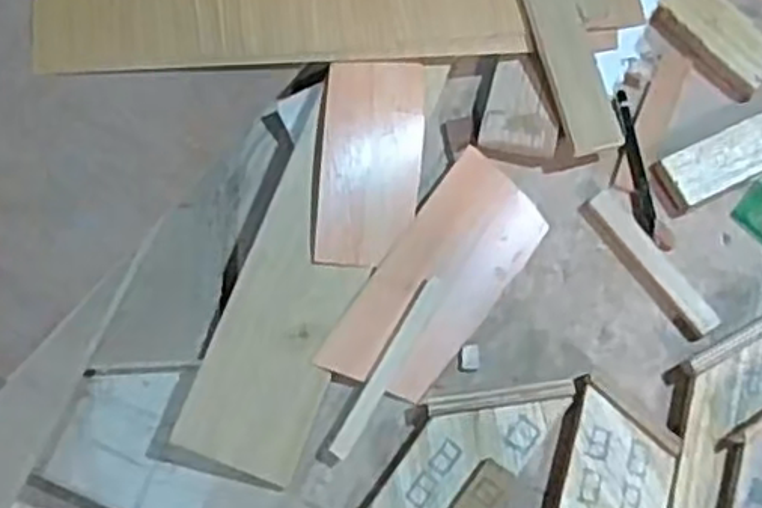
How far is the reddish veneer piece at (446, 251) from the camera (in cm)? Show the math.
Endpoints: (510, 178), (359, 382)
True span: about 18.1 cm
Span in the image = sqrt((510 - 359)^2 + (382 - 178)^2) = 254 px
Focal length: about 900 px
Distance = focal length * true span / span in the image = 900 * 18.1 / 254 = 64.1 cm
